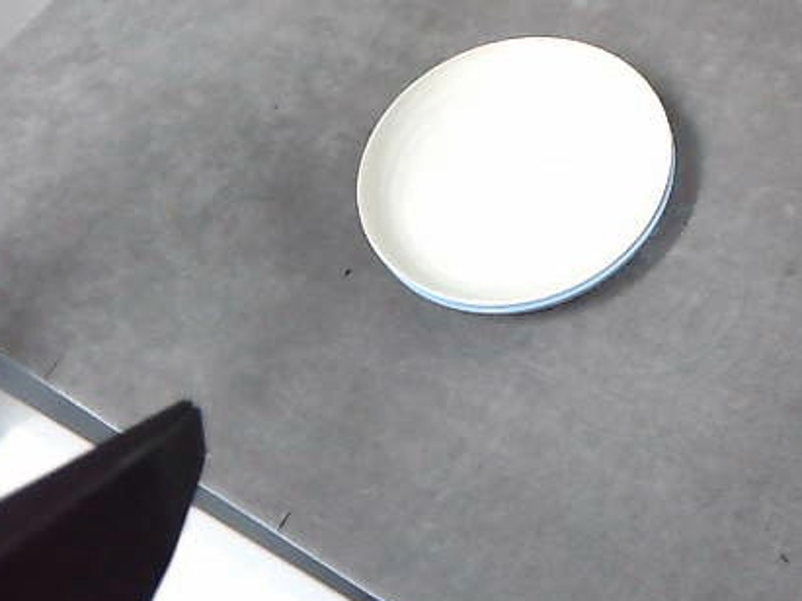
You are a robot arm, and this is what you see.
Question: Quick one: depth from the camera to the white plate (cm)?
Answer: 57.2 cm.

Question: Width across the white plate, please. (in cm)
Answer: 20.5 cm.

